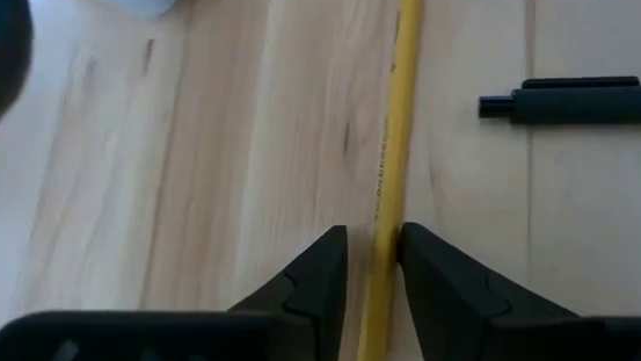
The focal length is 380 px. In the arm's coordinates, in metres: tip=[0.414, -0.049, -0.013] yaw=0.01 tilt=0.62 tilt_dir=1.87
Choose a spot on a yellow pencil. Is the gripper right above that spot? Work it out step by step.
Yellow pencil: at (390, 150)
Going straight down, the gripper lands at: (378, 243)
Offset right in the picture ≈ 0.005 m
Offset up in the picture ≈ 0.025 m
Picture right, in the arm's axes = (cos(yaw), sin(yaw)) = (cos(0.01), sin(0.01)) = (1.000, 0.010)
Picture up, in the arm's axes = (-sin(yaw), cos(yaw)) = (-0.010, 1.000)
Move = offset right × picture right + offset up × picture up = 0.005 × (1.000, 0.010) + 0.025 × (-0.010, 1.000) = (0.005, 0.025) m
New position = tip + move = (0.414, -0.049) + (0.005, 0.025) = (0.419, -0.024) m
Length of the move = √(0.005² + 0.025²) = 0.025 m
Lined up (within 0.02 m)? 0.025 ≥ 0.02, so no
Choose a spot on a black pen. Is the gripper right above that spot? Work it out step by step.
Black pen: at (603, 100)
Going straight down, the gripper lands at: (378, 243)
Offset right in the picture ≈ 0.058 m
Offset up in the picture ≈ 0.033 m
Picture right, in the arm's axes = (cos(yaw), sin(yaw)) = (cos(0.01), sin(0.01)) = (1.000, 0.010)
Picture up, in the arm's axes = (-sin(yaw), cos(yaw)) = (-0.010, 1.000)
Move = offset right × picture right + offset up × picture up = 0.058 × (1.000, 0.010) + 0.033 × (-0.010, 1.000) = (0.058, 0.034) m
New position = tip + move = (0.414, -0.049) + (0.058, 0.034) = (0.472, -0.015) m
Length of the move = √(0.058² + 0.034²) = 0.067 m
Lined up (within 0.02 m)? 0.067 ≥ 0.02, so no
